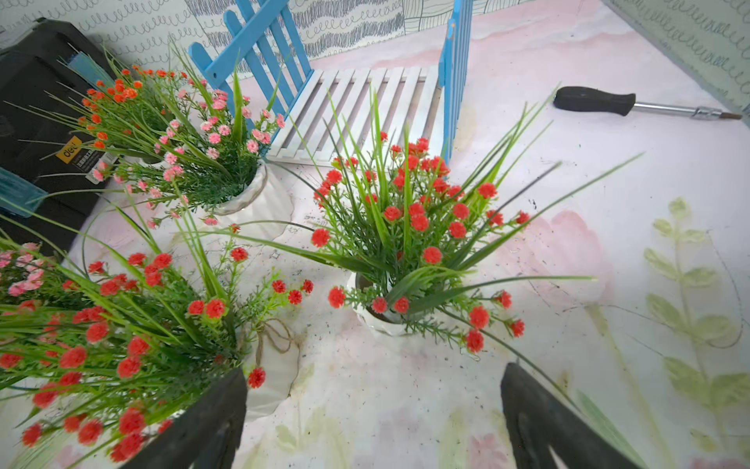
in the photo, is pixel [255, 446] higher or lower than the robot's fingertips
Lower
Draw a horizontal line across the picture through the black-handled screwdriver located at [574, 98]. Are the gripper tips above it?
No
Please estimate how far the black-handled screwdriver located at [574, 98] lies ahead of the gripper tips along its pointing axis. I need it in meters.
Approximately 0.322 meters
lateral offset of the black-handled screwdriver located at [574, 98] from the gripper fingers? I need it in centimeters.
Right: 26.6 centimeters
